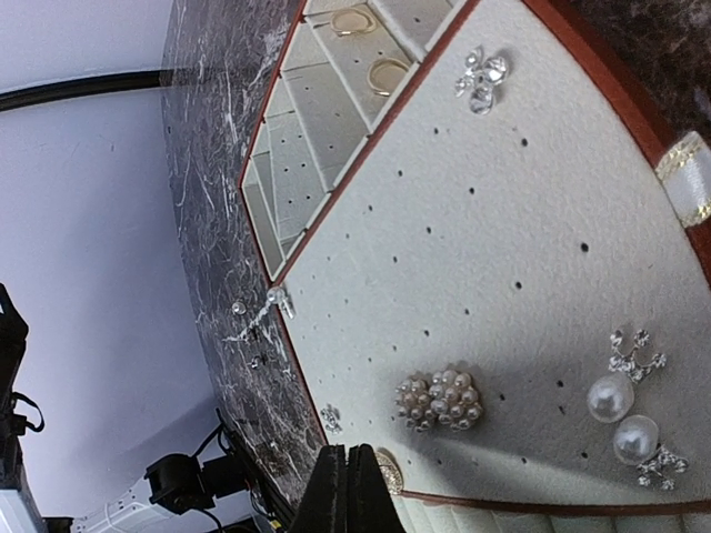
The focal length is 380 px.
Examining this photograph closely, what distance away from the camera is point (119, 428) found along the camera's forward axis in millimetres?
610

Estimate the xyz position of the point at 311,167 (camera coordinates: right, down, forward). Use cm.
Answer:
(-1.2, -3.7, 13.8)

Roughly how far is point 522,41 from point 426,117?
0.026 metres

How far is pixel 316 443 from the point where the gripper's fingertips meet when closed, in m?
0.156

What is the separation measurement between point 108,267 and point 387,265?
72.0 cm

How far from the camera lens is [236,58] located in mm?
230

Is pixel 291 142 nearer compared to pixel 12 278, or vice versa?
pixel 291 142

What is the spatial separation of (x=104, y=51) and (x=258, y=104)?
62.5 centimetres

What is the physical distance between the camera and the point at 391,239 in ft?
0.291

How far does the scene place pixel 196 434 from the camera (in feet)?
2.234

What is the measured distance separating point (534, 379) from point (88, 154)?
0.841 metres

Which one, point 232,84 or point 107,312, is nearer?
point 232,84

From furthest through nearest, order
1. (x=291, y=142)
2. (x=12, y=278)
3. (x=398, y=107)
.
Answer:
1. (x=12, y=278)
2. (x=291, y=142)
3. (x=398, y=107)

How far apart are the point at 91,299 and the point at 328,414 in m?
0.677

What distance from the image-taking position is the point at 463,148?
64mm

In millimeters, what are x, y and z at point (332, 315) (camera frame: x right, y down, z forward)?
(-4, 16, 123)

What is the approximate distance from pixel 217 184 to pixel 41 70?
611 mm

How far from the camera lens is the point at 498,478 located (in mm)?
70

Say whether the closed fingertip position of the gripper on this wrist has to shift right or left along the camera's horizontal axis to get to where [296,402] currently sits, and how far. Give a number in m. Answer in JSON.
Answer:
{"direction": "left", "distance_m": 0.034}

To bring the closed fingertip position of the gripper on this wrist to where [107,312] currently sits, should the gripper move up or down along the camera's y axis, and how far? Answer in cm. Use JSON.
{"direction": "down", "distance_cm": 3.4}

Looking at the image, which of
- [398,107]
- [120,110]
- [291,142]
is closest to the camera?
[398,107]

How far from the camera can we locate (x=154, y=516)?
42.8cm

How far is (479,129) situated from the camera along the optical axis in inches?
2.36

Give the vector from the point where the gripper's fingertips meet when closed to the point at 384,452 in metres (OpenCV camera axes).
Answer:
(0.012, 0.007, 0.017)

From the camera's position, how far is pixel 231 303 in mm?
359

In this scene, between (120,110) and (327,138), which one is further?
(120,110)

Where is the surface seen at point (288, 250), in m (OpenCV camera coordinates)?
(-0.022, -0.007, 0.148)
